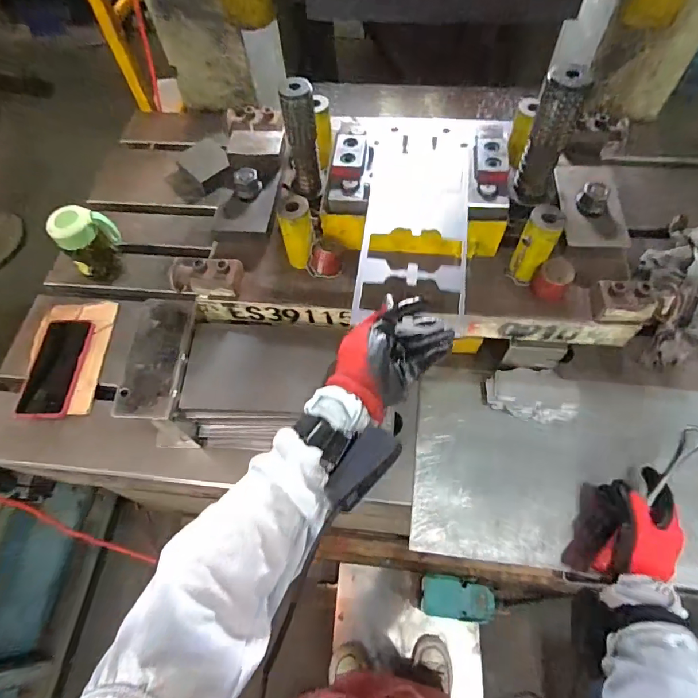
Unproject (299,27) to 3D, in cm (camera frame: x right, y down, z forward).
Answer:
(-18.4, -120.3, 165.6)

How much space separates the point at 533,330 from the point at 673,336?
265 mm

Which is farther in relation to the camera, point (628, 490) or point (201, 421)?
point (201, 421)

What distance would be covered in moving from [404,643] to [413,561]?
0.207 metres

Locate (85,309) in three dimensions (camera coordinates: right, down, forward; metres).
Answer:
(-0.449, -0.068, 0.754)

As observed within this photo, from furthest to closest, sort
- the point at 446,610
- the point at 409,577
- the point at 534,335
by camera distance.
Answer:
the point at 409,577, the point at 446,610, the point at 534,335

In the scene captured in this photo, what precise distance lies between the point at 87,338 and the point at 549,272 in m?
0.696

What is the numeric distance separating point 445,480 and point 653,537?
23.6 centimetres

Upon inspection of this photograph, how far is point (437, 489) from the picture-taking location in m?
0.597

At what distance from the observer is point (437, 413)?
63.9 centimetres

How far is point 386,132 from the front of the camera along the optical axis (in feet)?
2.005

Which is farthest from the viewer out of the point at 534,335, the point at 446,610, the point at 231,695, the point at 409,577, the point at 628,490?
the point at 409,577

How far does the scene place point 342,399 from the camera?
0.388 m

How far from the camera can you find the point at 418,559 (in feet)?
4.197

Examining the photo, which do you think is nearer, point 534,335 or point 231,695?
point 231,695

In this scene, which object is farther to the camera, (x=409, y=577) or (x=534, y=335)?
(x=409, y=577)

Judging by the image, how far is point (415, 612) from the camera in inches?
48.68

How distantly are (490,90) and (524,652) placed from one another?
1668 mm

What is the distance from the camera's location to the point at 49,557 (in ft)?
4.072

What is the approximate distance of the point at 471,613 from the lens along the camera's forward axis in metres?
1.158

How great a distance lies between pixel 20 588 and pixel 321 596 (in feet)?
2.536

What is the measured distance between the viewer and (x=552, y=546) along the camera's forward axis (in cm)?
55.4

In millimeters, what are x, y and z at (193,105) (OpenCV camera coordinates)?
(-363, -567, 1031)
